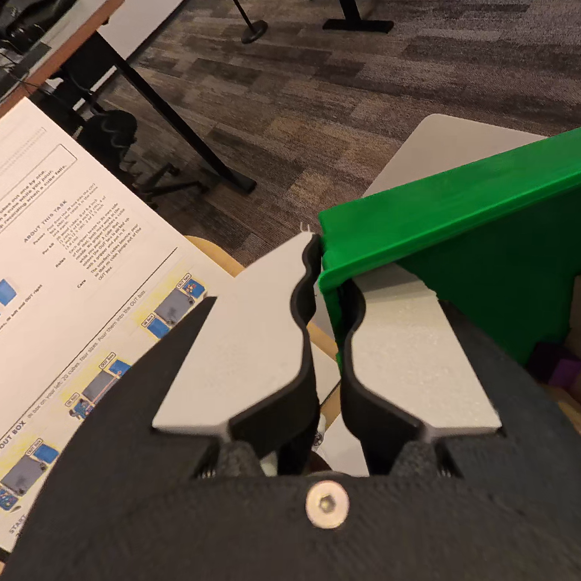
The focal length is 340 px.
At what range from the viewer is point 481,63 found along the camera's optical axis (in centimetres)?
147.0

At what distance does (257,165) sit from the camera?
1.99 meters

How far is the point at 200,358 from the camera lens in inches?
3.16

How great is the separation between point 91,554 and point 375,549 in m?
0.04

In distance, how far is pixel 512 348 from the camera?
0.21 metres

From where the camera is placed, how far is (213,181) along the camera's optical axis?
2.12m

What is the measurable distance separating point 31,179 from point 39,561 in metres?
0.38

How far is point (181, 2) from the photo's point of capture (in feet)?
12.13

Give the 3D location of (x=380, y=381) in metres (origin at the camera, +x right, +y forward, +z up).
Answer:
(0.019, 0.071, -0.018)

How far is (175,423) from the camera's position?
0.225ft

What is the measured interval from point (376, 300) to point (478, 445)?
1.64 inches

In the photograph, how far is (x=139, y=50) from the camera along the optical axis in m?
3.71

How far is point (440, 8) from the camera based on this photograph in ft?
5.76

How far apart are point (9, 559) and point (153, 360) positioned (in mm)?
35

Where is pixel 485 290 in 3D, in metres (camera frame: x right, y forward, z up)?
(0.117, 0.193, 0.001)

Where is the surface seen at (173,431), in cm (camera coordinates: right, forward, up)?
(-2.1, 6.8, -2.5)

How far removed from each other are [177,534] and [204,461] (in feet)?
0.04
